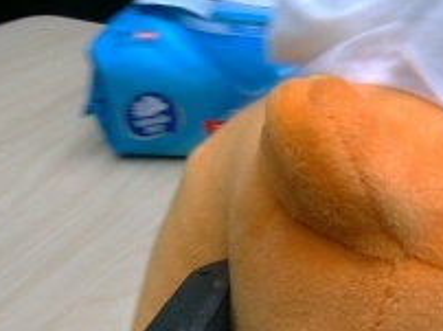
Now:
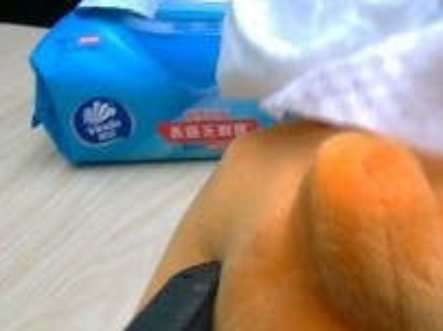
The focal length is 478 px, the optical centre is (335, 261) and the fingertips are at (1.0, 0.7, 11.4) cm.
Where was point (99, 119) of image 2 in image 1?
[150, 113]
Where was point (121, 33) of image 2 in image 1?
[177, 31]
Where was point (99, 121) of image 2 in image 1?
[149, 115]
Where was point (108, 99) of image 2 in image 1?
[159, 94]
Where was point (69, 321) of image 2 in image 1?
[109, 308]
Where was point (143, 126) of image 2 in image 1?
[190, 122]
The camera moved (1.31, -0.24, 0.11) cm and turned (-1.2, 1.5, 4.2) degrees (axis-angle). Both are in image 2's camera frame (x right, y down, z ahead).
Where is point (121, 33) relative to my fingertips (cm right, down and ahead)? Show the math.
In image 1: (177, 31)
Lens distortion: small
With the camera's turn undone = (177, 31) rotated by (1.2, -1.5, -4.2) degrees = (144, 29)
Disparity in x = 144 - 121 = 23 px
Pixels from centre = 144 - 335 = -191 px
Depth = (focal length · move right - pixels from centre · move ahead) / disparity = (478 · 1.31 - (-191) · 0.11) / 23 = (626.18 - (-21.01)) / 23 = 647.19 / 23 = 28.1 cm
Right of the camera ≈ -12.7 cm
Down from the camera ≈ -13.5 cm
Offset = (right, down, depth) - fingertips = (-12.7, -13.5, 28.1) - (1.0, 0.7, 11.4) = (-13.7, -14.2, 16.7) cm
If I closed now, would that point be between the fingertips? no
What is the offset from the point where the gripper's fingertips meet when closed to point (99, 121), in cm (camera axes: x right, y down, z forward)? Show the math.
In image 1: (149, 115)
Lens distortion: small
With the camera's turn undone = (149, 115) rotated by (1.2, -1.5, -4.2) degrees = (122, 117)
Disparity in x = 122 - 99 = 23 px
Pixels from centre = 122 - 335 = -213 px
Depth = (focal length · move right - pixels from centre · move ahead) / disparity = (478 · 1.31 - (-213) · 0.11) / 23 = (626.18 - (-23.43)) / 23 = 649.61 / 23 = 28.2 cm
Right of the camera = (x - centre x) · depth / focal length = (99 - 335) · 28.2 / 478 = -13.9 cm
Down from the camera = (y - centre y) · depth / focal length = (121 - 261) · 28.2 / 478 = -8.3 cm
Offset = (right, down, depth) - fingertips = (-13.9, -8.3, 28.2) - (1.0, 0.7, 11.4) = (-14.9, -9.0, 16.8) cm
If I closed now, would that point be between the fingertips? no
